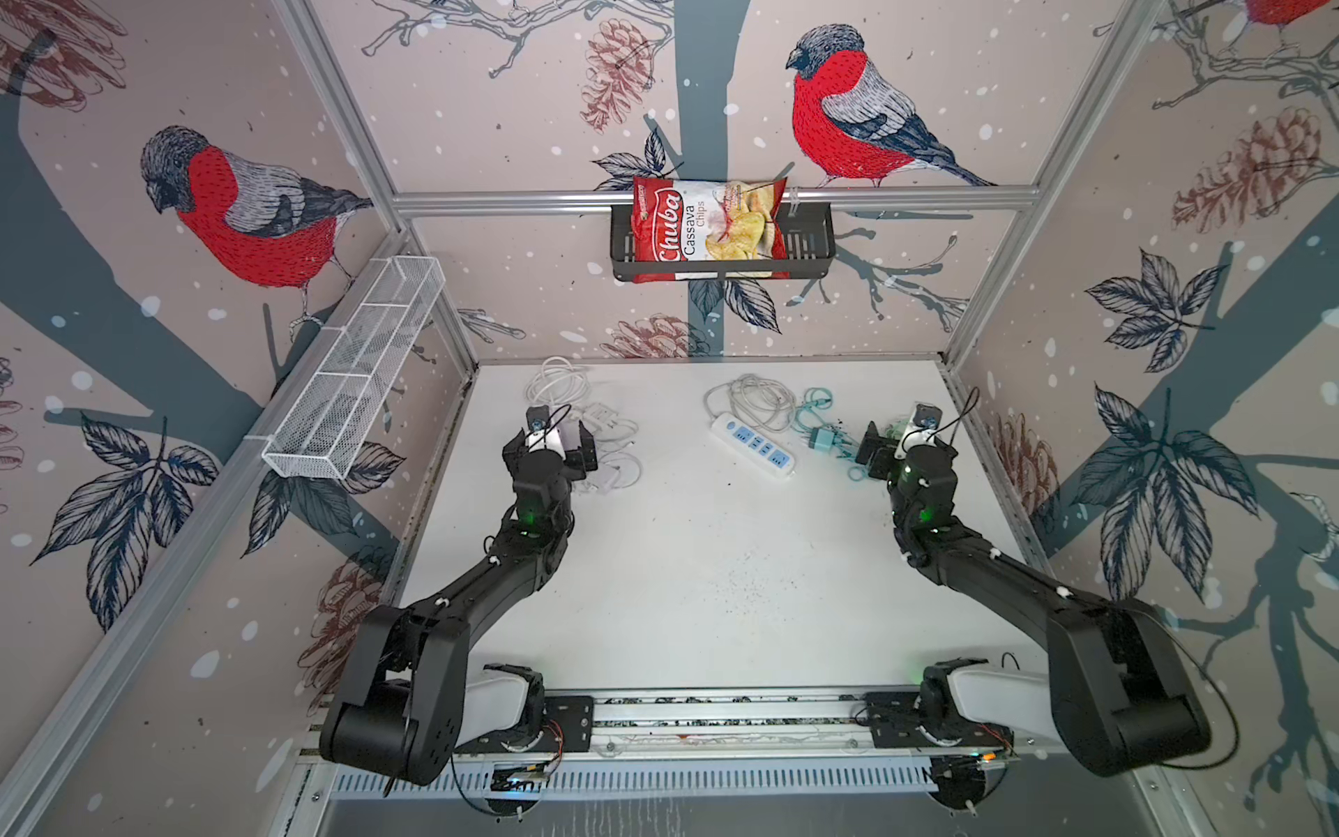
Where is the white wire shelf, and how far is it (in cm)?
(326, 423), 72.3 cm
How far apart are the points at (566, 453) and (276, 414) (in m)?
0.379
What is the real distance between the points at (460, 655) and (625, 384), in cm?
81.2
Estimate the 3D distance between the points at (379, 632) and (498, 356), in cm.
93.3
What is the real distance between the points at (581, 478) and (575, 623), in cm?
26.8
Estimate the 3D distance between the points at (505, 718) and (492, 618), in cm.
16.7
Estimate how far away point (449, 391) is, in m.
1.222
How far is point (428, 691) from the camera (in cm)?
42.0
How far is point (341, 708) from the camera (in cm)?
42.0
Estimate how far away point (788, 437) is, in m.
1.096
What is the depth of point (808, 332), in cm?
125.2
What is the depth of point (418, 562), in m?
0.916
